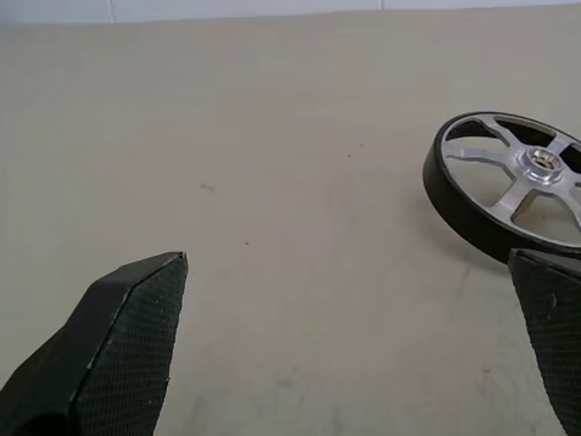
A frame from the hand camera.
> Using depth, how far is point x=135, y=23 from the rotor at x=534, y=178?
roughly 51.8 cm
> Using depth, how far is point x=129, y=301 from point x=328, y=415?
roughly 9.0 cm
> Using depth, how far is point x=541, y=241 from point x=553, y=280?
roughly 9.9 cm
> Using depth, how far is point x=152, y=376 from point x=481, y=397?
roughly 10.4 cm
> delta depth the rotor at x=534, y=178 vs point x=129, y=301?
It's 12.1 cm deeper.
> is the camera less than 4 cm away from point x=553, y=280
Reply YES or NO.
NO.
> Say which is nearer to the lens: point x=541, y=241 or point x=328, y=415.
Should be point x=328, y=415.
> Give me the range from the camera to point x=481, y=397.
Somewhere near 14.1 cm.
